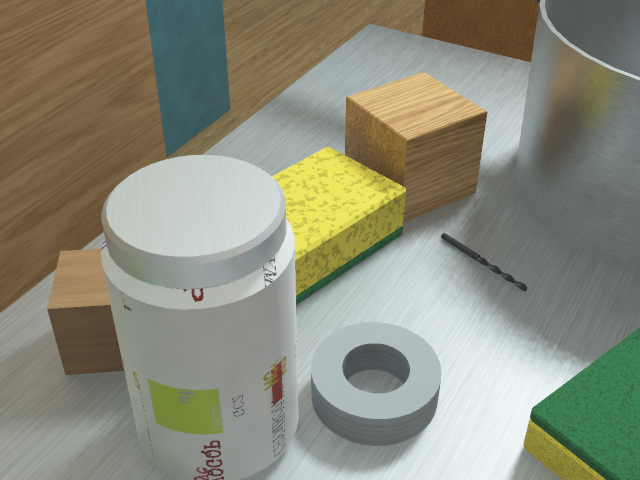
Depth comparison of the point at <521, 139> and the jar located at <205, 313>: the farther is the point at <521, 139>.
Of the point at <205, 454> and the cube located at <418, 139>, the one nearer the lens is the point at <205, 454>.
The camera depth at the point at <236, 283> is 29.8 centimeters.
The estimated distance from the jar located at <205, 313> to the point at <101, 429> is 12.7 centimeters.
The point at <101, 429> lies at roughly 38.8 centimeters from the camera.
The estimated distance from the cube located at <418, 139> to the point at <599, 213> is 11.0 centimeters.
